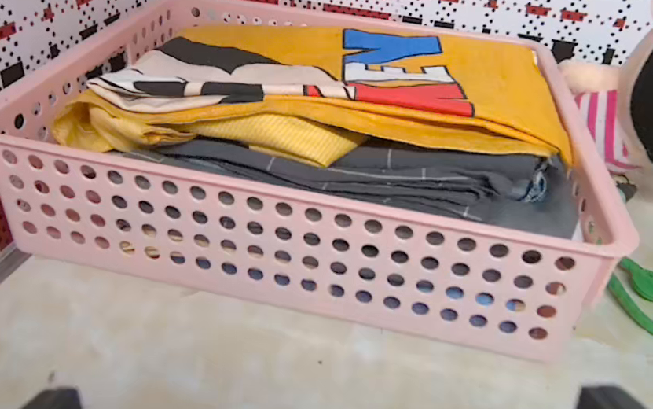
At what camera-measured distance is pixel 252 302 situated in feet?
1.022

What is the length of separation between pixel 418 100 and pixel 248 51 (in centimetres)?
15.8

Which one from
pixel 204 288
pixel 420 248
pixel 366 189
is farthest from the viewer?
pixel 204 288

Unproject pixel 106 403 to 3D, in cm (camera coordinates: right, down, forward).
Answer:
(-10.1, 8.3, 25.9)

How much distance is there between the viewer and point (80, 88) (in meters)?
0.358

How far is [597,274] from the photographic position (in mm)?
248

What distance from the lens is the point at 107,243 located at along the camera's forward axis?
0.311 m

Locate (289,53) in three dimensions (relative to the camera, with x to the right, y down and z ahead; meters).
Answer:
(-0.028, -0.108, 0.388)

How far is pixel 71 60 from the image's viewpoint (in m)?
0.346

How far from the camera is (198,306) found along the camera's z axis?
0.307 meters

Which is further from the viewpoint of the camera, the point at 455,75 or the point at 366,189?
the point at 455,75

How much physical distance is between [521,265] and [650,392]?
10.1 centimetres

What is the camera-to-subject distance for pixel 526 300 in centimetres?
26.7

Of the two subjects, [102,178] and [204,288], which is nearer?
[102,178]

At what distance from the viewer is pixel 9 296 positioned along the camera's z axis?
0.302 meters

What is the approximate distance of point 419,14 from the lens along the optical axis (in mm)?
493

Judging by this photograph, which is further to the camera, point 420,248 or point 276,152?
point 276,152

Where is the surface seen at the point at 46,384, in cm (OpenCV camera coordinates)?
(-13.2, 7.6, 26.4)

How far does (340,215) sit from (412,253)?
0.039m

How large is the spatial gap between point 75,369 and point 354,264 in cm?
14.4

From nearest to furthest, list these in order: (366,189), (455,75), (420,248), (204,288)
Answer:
(420,248) < (366,189) < (204,288) < (455,75)

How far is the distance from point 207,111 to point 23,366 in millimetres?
147

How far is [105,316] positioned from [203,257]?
0.059 metres
